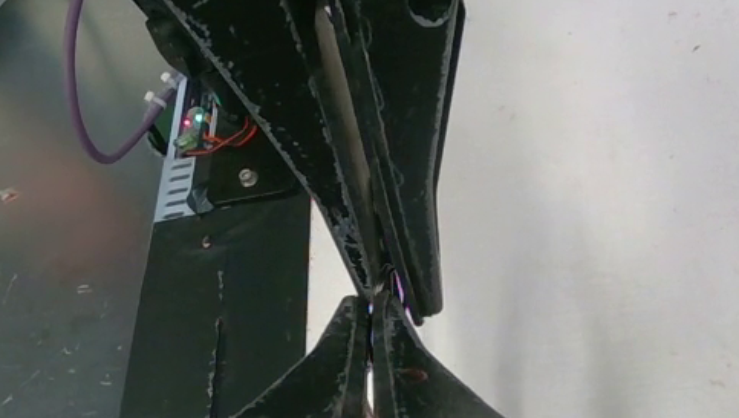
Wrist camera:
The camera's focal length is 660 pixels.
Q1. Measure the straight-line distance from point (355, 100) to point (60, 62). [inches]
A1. approx 24.1 in

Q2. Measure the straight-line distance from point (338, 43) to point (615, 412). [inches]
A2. approx 11.8 in

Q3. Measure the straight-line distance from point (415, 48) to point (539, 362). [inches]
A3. approx 11.5 in

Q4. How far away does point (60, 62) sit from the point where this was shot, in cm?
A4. Approximately 63.6 cm.

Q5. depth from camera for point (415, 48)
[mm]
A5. The depth is 107 mm.

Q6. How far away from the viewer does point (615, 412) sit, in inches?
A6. It's about 13.3 in away.

